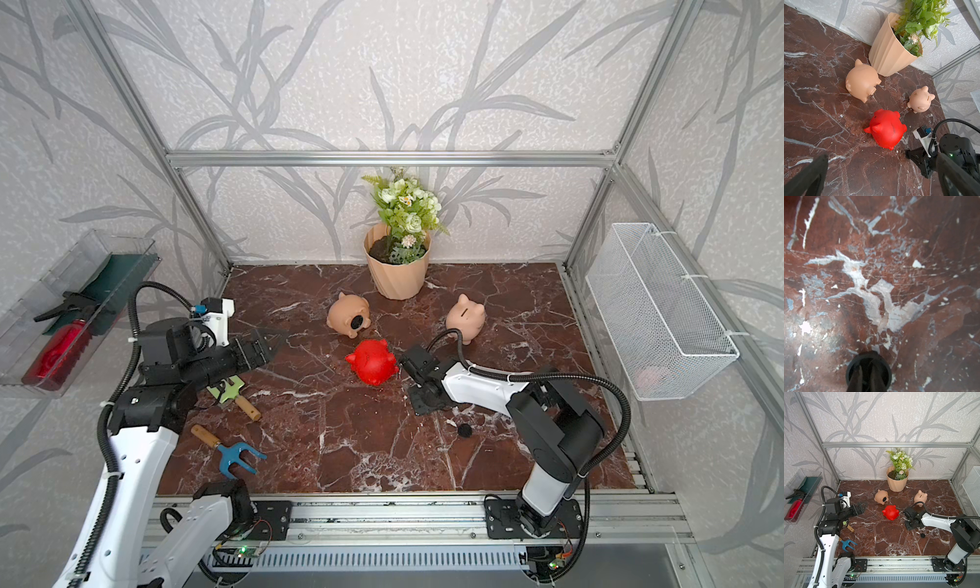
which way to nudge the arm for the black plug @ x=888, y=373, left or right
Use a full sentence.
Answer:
Aligning the TCP with the black plug @ x=888, y=373 requires a shift to the right.
